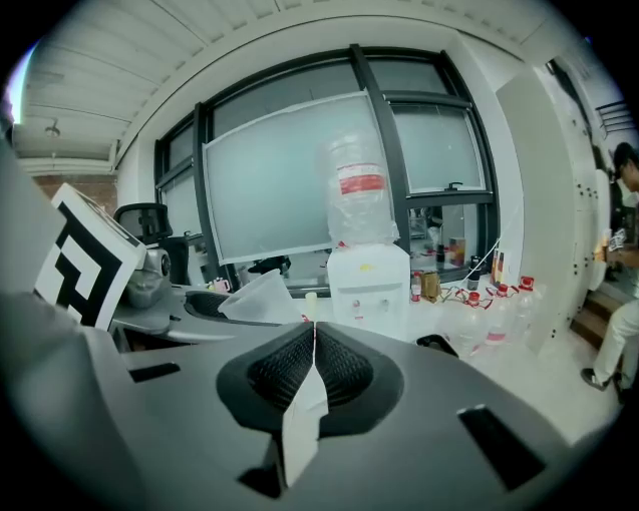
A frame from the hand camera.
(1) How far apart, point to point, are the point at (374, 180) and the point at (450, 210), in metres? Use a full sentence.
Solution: The point at (374, 180) and the point at (450, 210) sit about 1.331 meters from each other.
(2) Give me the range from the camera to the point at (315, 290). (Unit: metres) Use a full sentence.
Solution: The depth of the point at (315, 290) is 1.276 meters.
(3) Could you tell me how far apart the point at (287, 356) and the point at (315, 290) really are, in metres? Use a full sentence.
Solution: The distance from the point at (287, 356) to the point at (315, 290) is 1.224 meters.
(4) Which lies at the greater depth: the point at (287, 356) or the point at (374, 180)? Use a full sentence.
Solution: Of the point at (287, 356) and the point at (374, 180), the more remote from the camera is the point at (374, 180).
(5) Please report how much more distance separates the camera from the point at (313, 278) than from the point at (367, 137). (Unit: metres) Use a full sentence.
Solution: Compared with the point at (367, 137), the point at (313, 278) is farther from the lens by 1.005 meters.
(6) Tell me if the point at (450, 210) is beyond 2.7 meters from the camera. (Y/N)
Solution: N.
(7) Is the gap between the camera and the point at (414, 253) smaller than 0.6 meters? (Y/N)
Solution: N.
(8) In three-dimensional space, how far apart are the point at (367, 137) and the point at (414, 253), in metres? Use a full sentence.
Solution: The straight-line distance between the point at (367, 137) and the point at (414, 253) is 1.270 meters.
